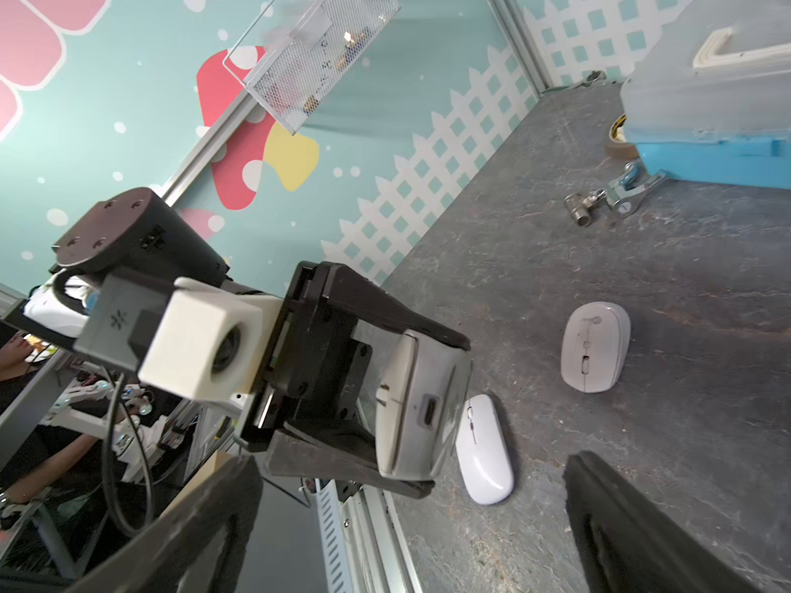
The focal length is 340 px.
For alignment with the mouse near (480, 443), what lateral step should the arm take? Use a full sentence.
The lateral offset of the mouse near (480, 443) from the gripper fingertips is 2.9 in right.
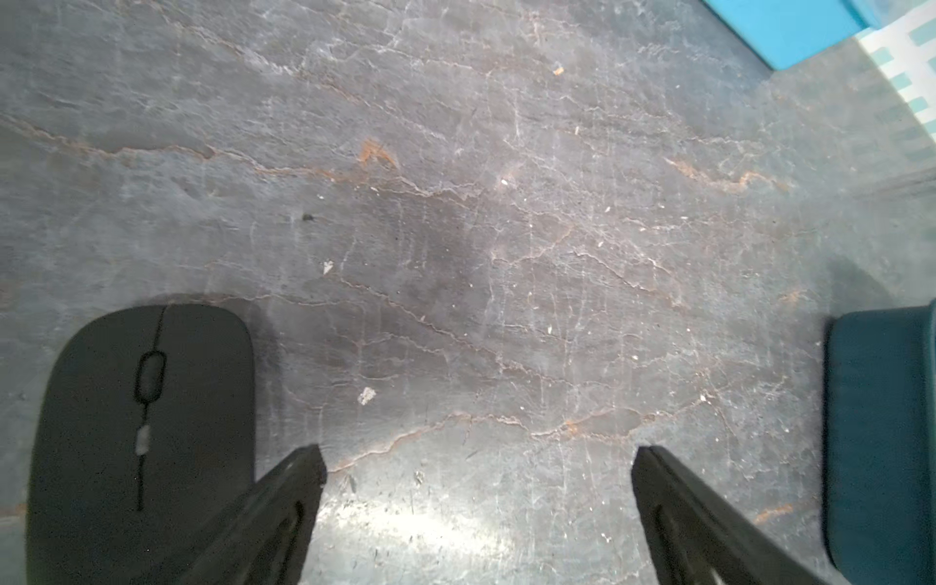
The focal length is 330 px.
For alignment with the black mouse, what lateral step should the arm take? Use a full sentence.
The lateral offset of the black mouse from the gripper fingertips is 4.2 in left.
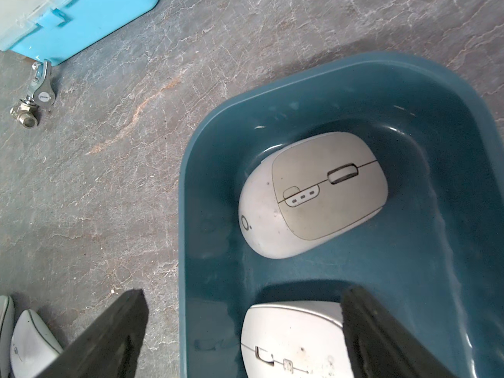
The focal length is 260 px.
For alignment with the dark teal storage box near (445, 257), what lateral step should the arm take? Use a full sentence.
The lateral offset of the dark teal storage box from the gripper fingertips is 4.6 in right.
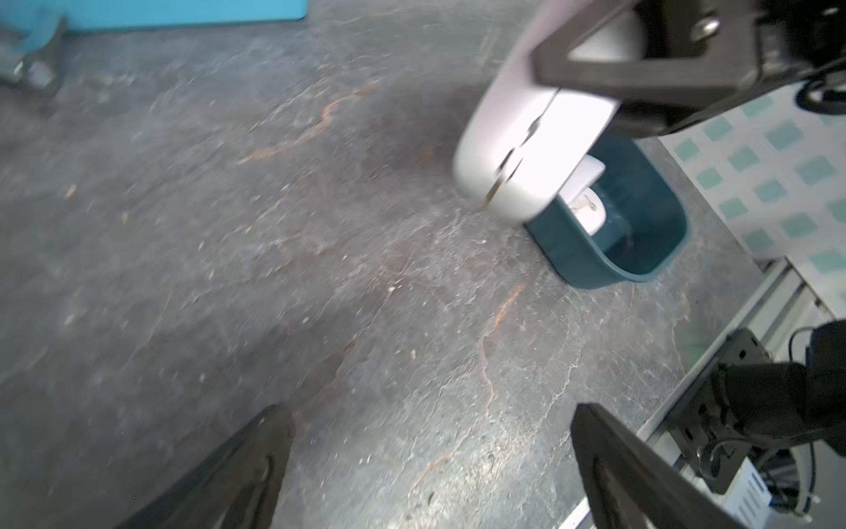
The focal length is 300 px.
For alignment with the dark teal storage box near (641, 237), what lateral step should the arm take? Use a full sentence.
The lateral offset of the dark teal storage box near (641, 237) from the gripper fingertips is 10.0 in right.
